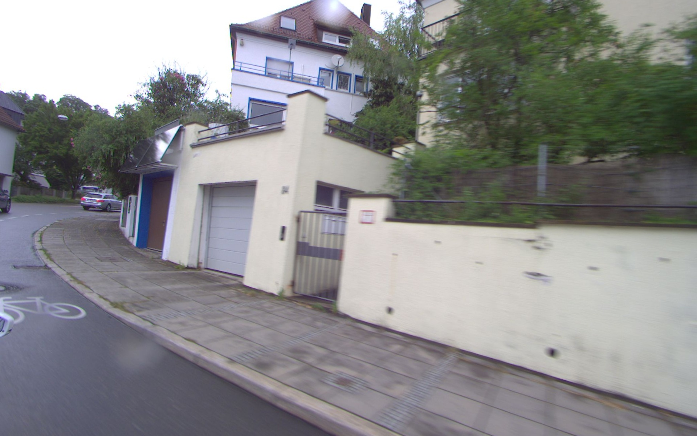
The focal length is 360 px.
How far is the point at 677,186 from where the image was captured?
413 centimetres

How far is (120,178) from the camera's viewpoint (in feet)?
44.3

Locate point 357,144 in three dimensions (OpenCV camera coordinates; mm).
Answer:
(152, -1738, 7736)

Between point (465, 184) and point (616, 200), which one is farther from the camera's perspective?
point (465, 184)

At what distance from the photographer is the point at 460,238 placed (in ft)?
15.8

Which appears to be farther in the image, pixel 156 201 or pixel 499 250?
pixel 156 201

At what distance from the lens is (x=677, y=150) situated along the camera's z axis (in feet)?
13.6

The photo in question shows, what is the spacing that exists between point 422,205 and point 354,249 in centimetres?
126

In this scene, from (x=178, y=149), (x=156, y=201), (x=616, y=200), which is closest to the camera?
(x=616, y=200)

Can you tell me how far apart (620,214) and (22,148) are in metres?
56.8

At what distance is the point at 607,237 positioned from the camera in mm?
4001

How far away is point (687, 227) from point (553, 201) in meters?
1.31

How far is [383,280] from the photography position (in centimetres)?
531

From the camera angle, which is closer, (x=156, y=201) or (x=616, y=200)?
(x=616, y=200)

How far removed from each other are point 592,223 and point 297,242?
14.9 feet

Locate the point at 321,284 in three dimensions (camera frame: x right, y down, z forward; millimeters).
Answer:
(-567, 1082, 7148)

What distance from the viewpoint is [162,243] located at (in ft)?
35.6

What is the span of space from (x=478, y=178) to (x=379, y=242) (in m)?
1.71

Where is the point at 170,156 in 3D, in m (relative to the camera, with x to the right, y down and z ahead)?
(-5.08, -1.95, 10.12)

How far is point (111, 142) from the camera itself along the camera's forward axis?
39.4 feet

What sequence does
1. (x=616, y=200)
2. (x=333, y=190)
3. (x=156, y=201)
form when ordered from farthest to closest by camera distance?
1. (x=156, y=201)
2. (x=333, y=190)
3. (x=616, y=200)

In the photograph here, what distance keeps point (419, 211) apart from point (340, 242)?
2417mm

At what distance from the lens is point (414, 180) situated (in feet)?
19.1
